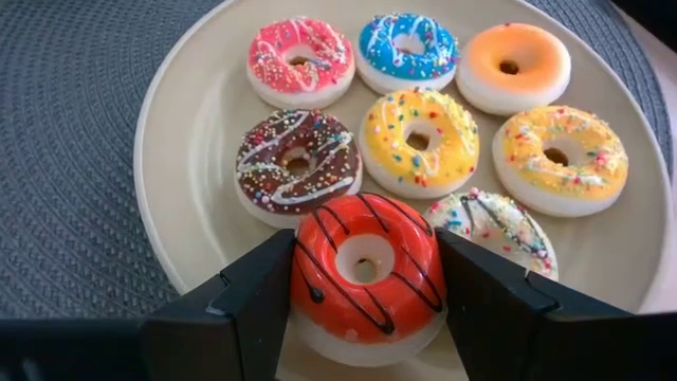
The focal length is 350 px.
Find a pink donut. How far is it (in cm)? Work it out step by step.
Position in the image: (302, 61)
Edges: (248, 62), (353, 62)
Size in pixels = 353 - 248 = 105 px
Actual size ≈ 4.7 cm
Depth = focal length × actual size / size in pixels = 350 × 4.7 / 105 = 15.7 cm
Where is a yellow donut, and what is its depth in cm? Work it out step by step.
Position in the image: (419, 170)
Edges: (360, 143), (478, 143)
Size in pixels = 478 - 360 = 118 px
Actual size ≈ 4.7 cm
Depth = focal length × actual size / size in pixels = 350 × 4.7 / 118 = 13.9 cm
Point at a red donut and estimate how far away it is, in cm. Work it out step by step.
Position in the image: (370, 322)
Edges: (292, 279), (442, 279)
Size in pixels = 442 - 292 = 150 px
Actual size ≈ 4.0 cm
Depth = focal length × actual size / size in pixels = 350 × 4.0 / 150 = 9.3 cm
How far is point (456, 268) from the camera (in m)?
0.087
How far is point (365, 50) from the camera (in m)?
0.160
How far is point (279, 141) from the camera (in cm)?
13.2
